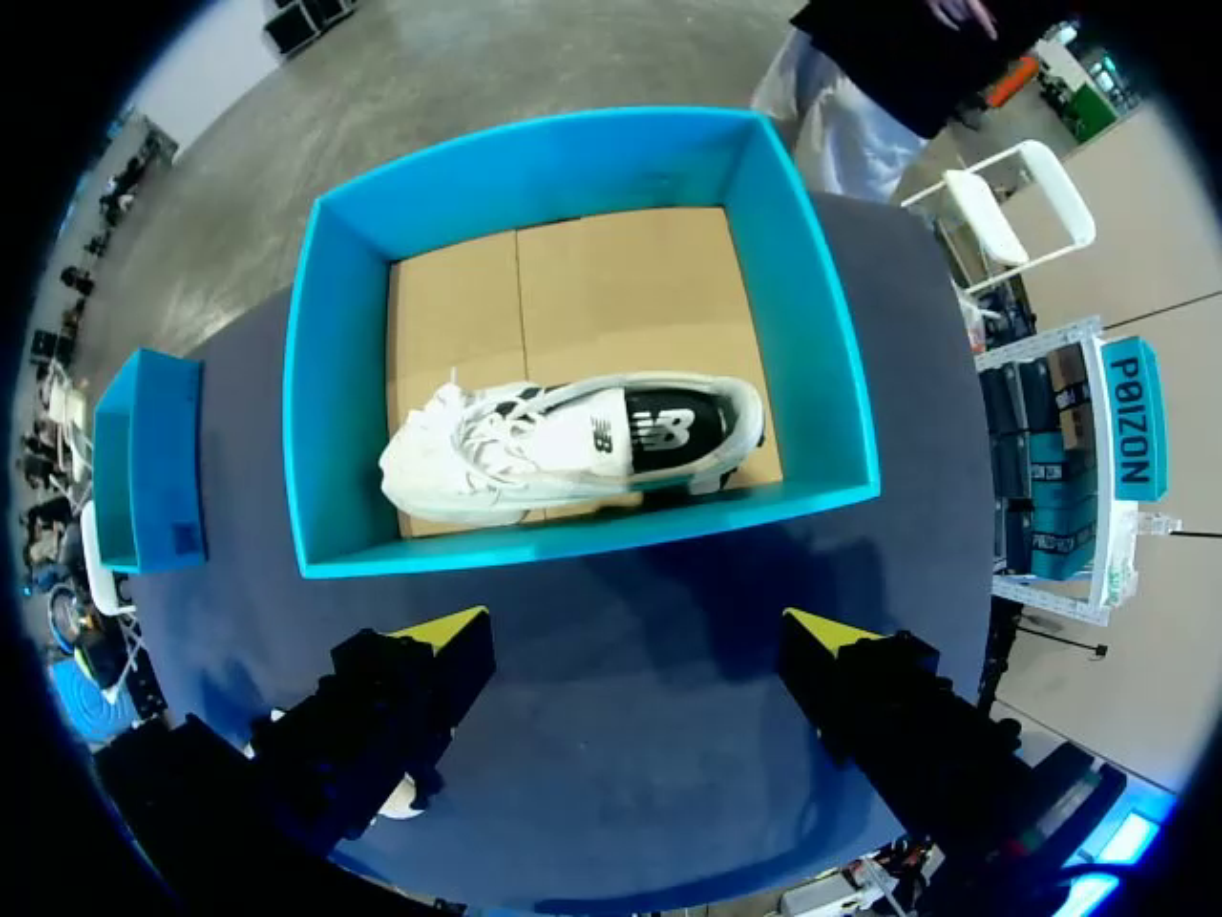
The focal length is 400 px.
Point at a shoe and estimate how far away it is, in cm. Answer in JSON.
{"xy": [573, 440], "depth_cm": 24.0}
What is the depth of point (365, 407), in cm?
29.2
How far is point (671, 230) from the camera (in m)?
0.342
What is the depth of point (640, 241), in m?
0.341
